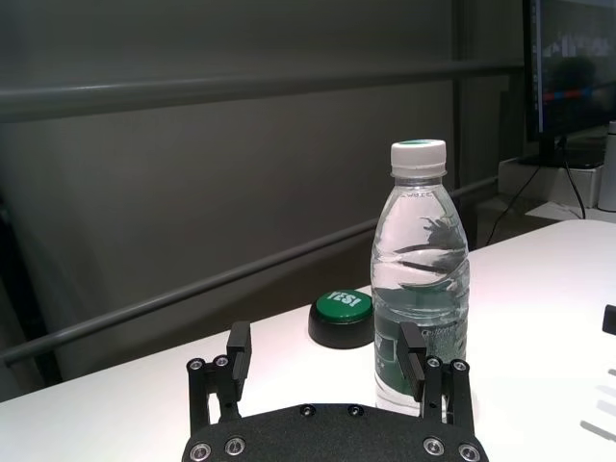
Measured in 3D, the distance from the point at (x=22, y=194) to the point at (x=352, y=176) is 782 mm.
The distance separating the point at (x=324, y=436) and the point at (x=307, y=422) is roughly 6 mm.
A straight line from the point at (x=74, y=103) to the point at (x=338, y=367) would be 488 mm long.
